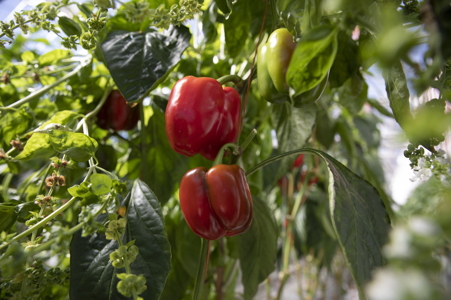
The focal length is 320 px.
what is distance of the pepper plant leaf near (x=143, y=58) to the camera Answer: Estimated at 39.3 centimetres.
If I'm looking through this camera, how far away is the thin plant stem near (x=250, y=74)? Answer: Depth: 37.4 centimetres.
What does the red bell pepper near (x=202, y=116) measure across? Answer: About 8.6 centimetres across.
Estimate the pepper plant leaf near (x=143, y=58)'s real width, not how big it looks in the image. Answer: About 7.6 centimetres, judging by the image.
